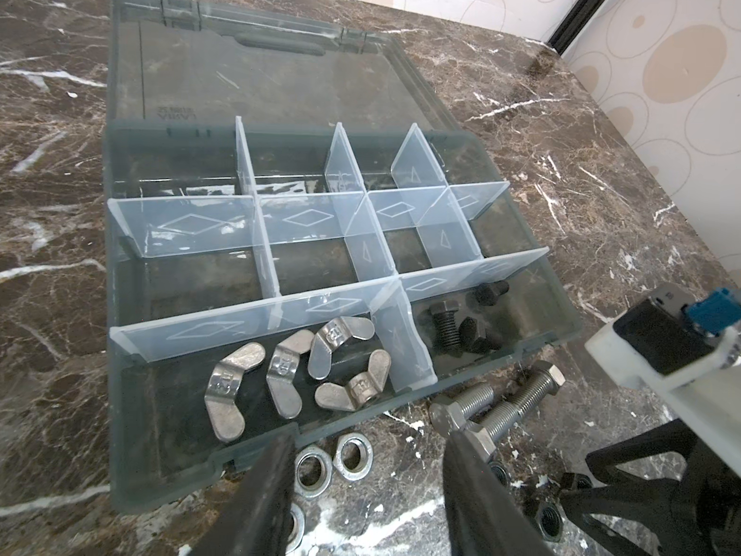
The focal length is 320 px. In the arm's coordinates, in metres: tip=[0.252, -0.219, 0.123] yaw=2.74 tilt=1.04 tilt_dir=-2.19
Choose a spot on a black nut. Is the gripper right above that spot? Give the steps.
Black nut: pixel (480, 339)
Going straight down, the gripper lands at: (301, 465)
Offset right in the image: about 0.125 m
Offset up in the image: about 0.076 m
Image right, in the arm's axes = (cos(yaw), sin(yaw)) = (cos(2.74), sin(2.74)) = (-0.920, 0.391)
Image up, in the arm's axes = (-sin(yaw), cos(yaw)) = (-0.391, -0.920)
Move = offset right * image right + offset up * image up = 0.125 * (-0.920, 0.391) + 0.076 * (-0.391, -0.920) = (-0.145, -0.021) m
Target = tip + move = (0.252, -0.219) + (-0.145, -0.021) = (0.107, -0.240) m
Length of the move = sqrt((-0.145)^2 + (-0.021)^2) = 0.147 m
Lined up (within 0.02 m)? 0.147 >= 0.02, so no
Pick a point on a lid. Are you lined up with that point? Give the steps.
Lid: pixel (208, 63)
Going straight down, the gripper lands at: (301, 465)
Offset right in the image: about -0.119 m
Offset up in the image: about 0.316 m
Image right, in the arm's axes = (cos(yaw), sin(yaw)) = (cos(2.74), sin(2.74)) = (-0.920, 0.391)
Image up, in the arm's axes = (-sin(yaw), cos(yaw)) = (-0.391, -0.920)
Move = offset right * image right + offset up * image up = -0.119 * (-0.920, 0.391) + 0.316 * (-0.391, -0.920) = (-0.014, -0.337) m
Target = tip + move = (0.252, -0.219) + (-0.014, -0.337) = (0.238, -0.556) m
Length of the move = sqrt((-0.014)^2 + (-0.337)^2) = 0.337 m
Lined up (within 0.02 m)? 0.337 >= 0.02, so no
